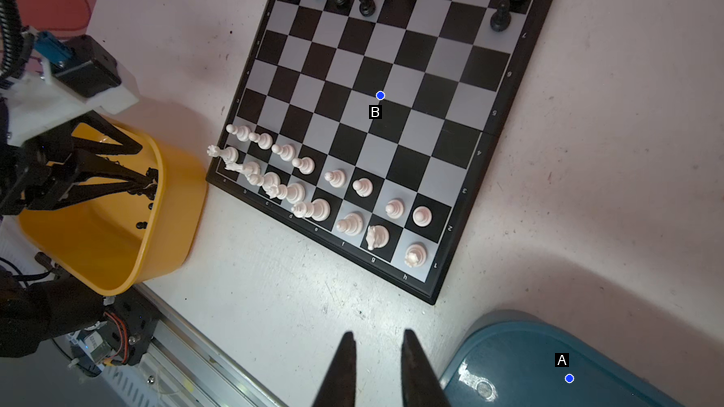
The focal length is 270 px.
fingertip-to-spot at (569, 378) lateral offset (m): right 0.117
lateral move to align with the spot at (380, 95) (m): right 0.008
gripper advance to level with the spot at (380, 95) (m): 0.207
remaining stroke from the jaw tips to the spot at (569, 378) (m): 0.035
